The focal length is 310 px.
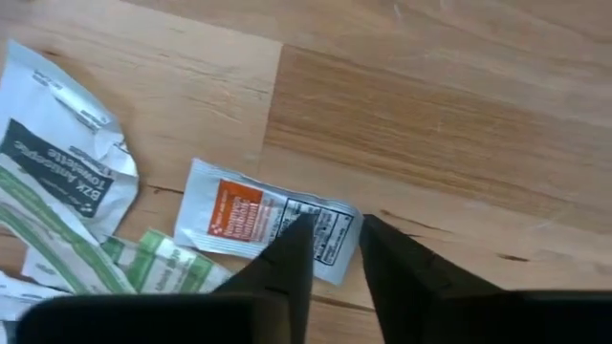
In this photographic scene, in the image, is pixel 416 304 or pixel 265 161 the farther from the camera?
pixel 265 161

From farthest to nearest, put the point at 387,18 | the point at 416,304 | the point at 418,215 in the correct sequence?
the point at 418,215 → the point at 387,18 → the point at 416,304

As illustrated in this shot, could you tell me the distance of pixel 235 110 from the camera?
95mm

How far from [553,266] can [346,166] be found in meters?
0.082

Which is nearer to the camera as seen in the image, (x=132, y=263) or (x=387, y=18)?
(x=387, y=18)

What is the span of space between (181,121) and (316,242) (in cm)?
6.0

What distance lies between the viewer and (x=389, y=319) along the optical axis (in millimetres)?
78

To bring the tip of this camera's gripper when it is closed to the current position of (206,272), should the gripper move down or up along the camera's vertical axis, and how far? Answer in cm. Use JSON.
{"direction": "down", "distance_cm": 1.9}

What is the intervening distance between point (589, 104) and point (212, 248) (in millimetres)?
127

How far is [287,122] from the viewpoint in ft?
0.312

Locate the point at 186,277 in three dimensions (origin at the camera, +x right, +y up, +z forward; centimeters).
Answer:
(-4.8, -4.0, 11.7)

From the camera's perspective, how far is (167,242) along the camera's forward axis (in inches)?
4.48

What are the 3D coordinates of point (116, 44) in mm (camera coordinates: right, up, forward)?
(-58, 38, 90)

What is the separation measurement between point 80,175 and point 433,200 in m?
0.118

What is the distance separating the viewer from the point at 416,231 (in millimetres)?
106

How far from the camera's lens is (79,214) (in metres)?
0.108

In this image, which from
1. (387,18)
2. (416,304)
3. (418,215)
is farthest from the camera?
(418,215)

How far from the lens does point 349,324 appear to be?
123 millimetres

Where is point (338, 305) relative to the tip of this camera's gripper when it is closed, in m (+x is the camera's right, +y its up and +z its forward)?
(0.000, -0.033, 0.011)

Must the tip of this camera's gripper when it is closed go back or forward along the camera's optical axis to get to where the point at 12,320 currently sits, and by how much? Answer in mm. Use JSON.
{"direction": "forward", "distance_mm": 21}

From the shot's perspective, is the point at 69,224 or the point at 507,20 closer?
the point at 507,20

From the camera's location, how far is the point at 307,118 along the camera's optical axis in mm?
94

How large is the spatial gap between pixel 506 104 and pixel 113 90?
11.8cm

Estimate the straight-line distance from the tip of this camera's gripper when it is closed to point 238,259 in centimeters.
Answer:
4.1

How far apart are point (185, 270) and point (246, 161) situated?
51 millimetres

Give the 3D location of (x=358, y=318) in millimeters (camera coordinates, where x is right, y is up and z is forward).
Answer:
(18, -58, 122)

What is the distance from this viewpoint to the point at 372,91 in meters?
0.090
